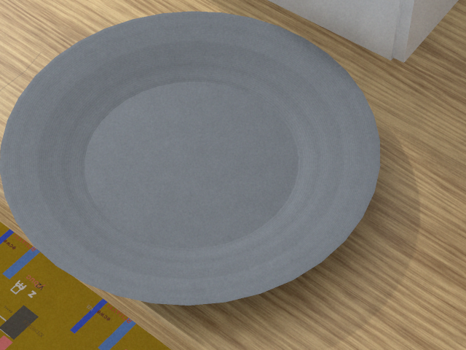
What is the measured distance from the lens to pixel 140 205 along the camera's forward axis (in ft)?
2.336

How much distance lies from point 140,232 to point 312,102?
0.494 feet

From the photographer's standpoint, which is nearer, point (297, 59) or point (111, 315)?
point (297, 59)

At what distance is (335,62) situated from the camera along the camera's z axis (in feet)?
2.509

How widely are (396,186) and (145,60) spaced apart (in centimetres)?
19.5

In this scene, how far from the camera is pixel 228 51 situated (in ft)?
2.574

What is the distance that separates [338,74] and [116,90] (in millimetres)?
152

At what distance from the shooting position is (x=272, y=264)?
2.198ft

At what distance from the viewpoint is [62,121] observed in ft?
2.451

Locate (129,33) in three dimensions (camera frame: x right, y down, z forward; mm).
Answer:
(-73, -99, 787)

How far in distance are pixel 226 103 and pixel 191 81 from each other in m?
0.031

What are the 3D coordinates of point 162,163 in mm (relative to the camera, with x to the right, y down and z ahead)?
(-46, -7, 733)

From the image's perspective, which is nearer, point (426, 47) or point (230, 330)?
point (230, 330)

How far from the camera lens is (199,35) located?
0.790 meters

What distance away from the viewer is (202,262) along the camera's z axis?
2.228 ft

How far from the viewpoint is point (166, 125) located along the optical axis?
2.471 feet

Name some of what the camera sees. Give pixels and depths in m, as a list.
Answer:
- plate (190, 158): 0.736 m

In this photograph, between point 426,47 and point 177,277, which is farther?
point 426,47
